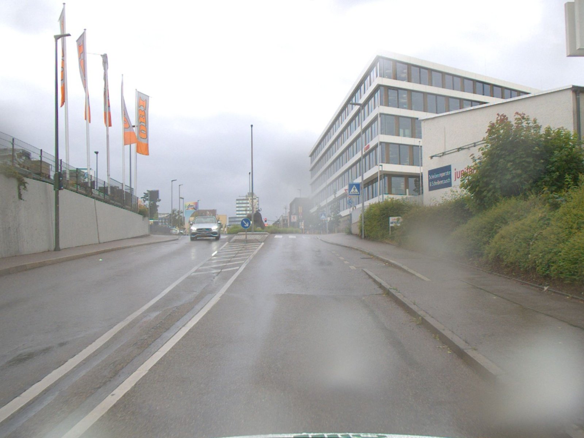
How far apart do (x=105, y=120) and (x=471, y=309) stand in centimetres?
3083

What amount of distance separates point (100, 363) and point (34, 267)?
36.8ft

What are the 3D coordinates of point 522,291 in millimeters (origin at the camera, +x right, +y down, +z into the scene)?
(4181, 1247, 10593)

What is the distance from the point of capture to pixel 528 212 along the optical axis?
46.9 feet

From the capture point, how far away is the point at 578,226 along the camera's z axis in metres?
10.9

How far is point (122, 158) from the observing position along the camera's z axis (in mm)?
39411

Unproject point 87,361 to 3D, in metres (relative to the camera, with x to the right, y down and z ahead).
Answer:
(-2.22, 1.47, 6.48)

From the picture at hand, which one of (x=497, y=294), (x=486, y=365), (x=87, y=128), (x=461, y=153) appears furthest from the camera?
(x=87, y=128)

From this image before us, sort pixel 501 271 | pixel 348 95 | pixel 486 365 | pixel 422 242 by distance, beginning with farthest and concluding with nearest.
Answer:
pixel 348 95, pixel 422 242, pixel 501 271, pixel 486 365

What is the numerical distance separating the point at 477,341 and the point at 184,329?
391cm

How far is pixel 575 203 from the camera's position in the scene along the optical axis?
11.6 meters

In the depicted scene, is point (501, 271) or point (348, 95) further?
point (348, 95)

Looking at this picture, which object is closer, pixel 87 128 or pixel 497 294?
pixel 497 294

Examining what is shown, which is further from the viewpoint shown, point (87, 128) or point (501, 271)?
point (87, 128)

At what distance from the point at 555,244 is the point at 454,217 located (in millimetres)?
9954

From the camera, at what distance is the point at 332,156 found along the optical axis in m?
36.7

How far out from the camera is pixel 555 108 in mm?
21572

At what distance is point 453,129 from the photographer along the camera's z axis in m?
27.6

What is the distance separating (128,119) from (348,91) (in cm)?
1533

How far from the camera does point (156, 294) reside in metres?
11.8

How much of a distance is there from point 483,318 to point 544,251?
4132mm

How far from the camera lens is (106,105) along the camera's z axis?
35489 millimetres

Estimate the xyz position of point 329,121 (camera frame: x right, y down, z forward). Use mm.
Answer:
(2307, -5778, 36437)
